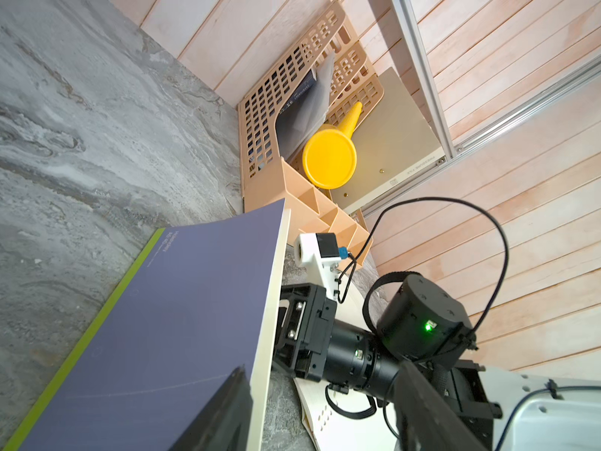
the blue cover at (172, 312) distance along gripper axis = 7 cm.
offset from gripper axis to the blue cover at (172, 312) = Left by 11 cm / down by 4 cm.
